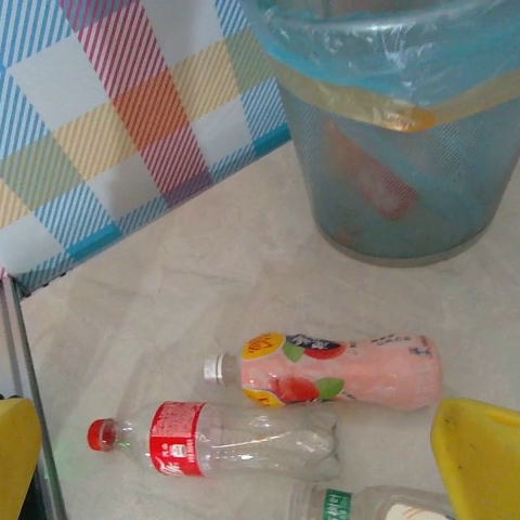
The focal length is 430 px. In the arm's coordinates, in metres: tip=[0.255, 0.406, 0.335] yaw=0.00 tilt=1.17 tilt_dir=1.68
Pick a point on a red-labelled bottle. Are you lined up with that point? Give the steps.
Red-labelled bottle: pixel (213, 439)
Spot straight below the gripper: below the image
Gap right in the image ≈ -0.085 m
Gap up in the image ≈ 0.084 m
Image right, in the arm's axes = (cos(yaw), sin(yaw)) = (cos(0.00), sin(0.00)) = (1.000, 0.000)
Image up, in the arm's axes = (-sin(yaw), cos(yaw)) = (0.000, 1.000)
Move = gap right × image right + gap up × image up = -0.085 × (1.000, 0.000) + 0.084 × (0.000, 1.000) = (-0.085, 0.084) m
Target = tip + move = (0.255, 0.406) + (-0.085, 0.084) = (0.170, 0.490) m
Length of the move = √((-0.085)² + 0.084²) = 0.120 m
Lined up (within 0.02 m)? 0.120 ≥ 0.02, so no
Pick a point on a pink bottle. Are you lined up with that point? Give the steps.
Pink bottle: pixel (343, 374)
Spot straight below the gripper: below the image
Gap right in the image ≈ 0.031 m
Gap up in the image ≈ 0.126 m
Image right, in the arm's axes = (cos(yaw), sin(yaw)) = (cos(0.00), sin(0.00)) = (1.000, 0.000)
Image up, in the arm's axes = (-sin(yaw), cos(yaw)) = (0.000, 1.000)
Move = gap right × image right + gap up × image up = 0.031 × (1.000, 0.000) + 0.126 × (0.000, 1.000) = (0.031, 0.126) m
Target = tip + move = (0.255, 0.406) + (0.031, 0.126) = (0.286, 0.532) m
Length of the move = √(0.031² + 0.126²) = 0.130 m
Lined up (within 0.02 m)? 0.130 ≥ 0.02, so no
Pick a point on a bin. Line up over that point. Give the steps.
Bin: pixel (418, 141)
Spot straight below the gripper: below the image
Gap right in the image ≈ 0.112 m
Gap up in the image ≈ 0.240 m
Image right, in the arm's axes = (cos(yaw), sin(yaw)) = (cos(0.00), sin(0.00)) = (1.000, 0.000)
Image up, in the arm's axes = (-sin(yaw), cos(yaw)) = (0.000, 1.000)
Move = gap right × image right + gap up × image up = 0.112 × (1.000, 0.000) + 0.240 × (0.000, 1.000) = (0.112, 0.240) m
Target = tip + move = (0.255, 0.406) + (0.112, 0.240) = (0.367, 0.646) m
Length of the move = √(0.112² + 0.240²) = 0.265 m
Lined up before moving (within 0.02 m)? 0.265 ≥ 0.02, so no
